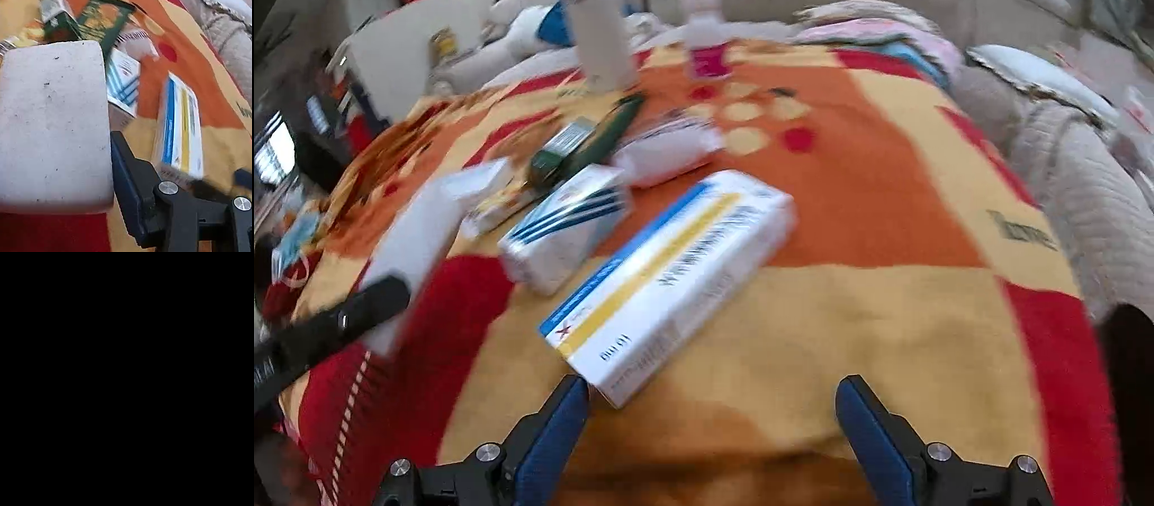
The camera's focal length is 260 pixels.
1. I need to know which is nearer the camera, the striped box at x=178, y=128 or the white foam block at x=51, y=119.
The white foam block
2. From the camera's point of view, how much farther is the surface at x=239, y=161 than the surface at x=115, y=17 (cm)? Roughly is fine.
Roughly 5 centimeters
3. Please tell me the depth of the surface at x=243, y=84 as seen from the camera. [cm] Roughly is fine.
Roughly 107 centimeters
